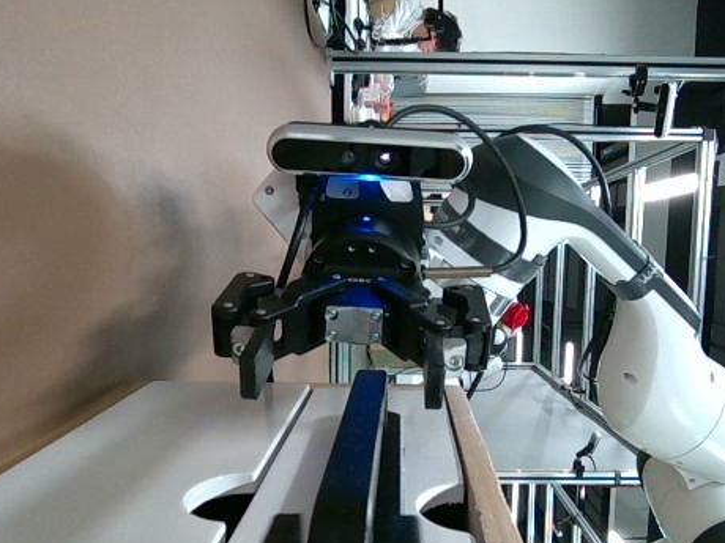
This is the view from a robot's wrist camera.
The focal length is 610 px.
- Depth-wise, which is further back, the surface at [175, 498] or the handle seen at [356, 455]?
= surface at [175, 498]
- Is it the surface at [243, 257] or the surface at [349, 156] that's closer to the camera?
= surface at [349, 156]
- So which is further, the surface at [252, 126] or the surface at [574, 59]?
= surface at [574, 59]
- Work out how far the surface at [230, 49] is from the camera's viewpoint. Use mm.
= 615
